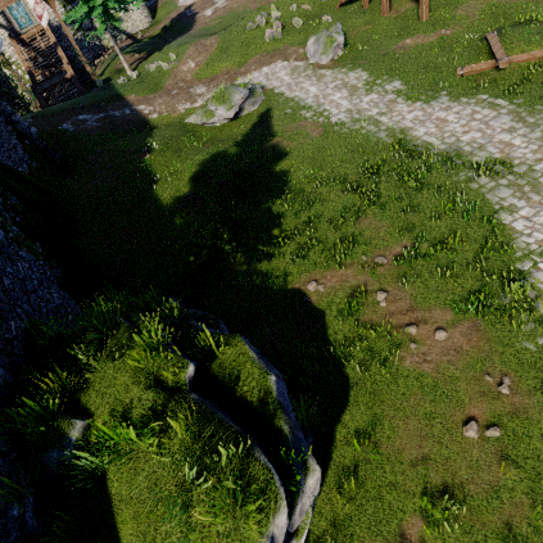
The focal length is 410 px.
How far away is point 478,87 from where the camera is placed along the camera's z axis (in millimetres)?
17108

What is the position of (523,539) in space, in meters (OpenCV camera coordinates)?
(4.14, 4.50, 7.10)

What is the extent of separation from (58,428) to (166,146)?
1644 cm

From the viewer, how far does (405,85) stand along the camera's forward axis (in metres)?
18.9

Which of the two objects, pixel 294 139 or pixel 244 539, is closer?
pixel 244 539

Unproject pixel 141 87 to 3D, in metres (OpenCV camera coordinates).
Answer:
(-9.12, -12.60, 28.46)

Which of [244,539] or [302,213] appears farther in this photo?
[302,213]

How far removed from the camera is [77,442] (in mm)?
6114

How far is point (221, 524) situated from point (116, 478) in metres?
1.85

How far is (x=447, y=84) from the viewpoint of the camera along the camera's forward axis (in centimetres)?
1736

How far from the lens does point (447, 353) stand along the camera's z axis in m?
9.78

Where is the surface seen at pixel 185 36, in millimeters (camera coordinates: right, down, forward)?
(-7129, -18708, 33719)

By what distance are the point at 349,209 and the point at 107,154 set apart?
42.9ft

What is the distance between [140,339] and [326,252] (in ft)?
25.0

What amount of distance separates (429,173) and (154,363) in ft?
37.2

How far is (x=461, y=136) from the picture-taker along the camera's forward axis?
15291 millimetres

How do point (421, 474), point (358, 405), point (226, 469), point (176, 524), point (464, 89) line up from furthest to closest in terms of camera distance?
point (464, 89) > point (358, 405) > point (421, 474) > point (226, 469) > point (176, 524)

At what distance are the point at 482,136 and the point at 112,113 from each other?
20.9 meters

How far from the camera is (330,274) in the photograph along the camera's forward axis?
491 inches

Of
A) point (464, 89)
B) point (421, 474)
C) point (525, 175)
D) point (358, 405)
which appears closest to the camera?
point (421, 474)

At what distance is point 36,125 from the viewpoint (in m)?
24.4

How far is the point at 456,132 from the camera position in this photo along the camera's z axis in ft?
50.9

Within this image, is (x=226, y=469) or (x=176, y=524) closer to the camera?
(x=176, y=524)
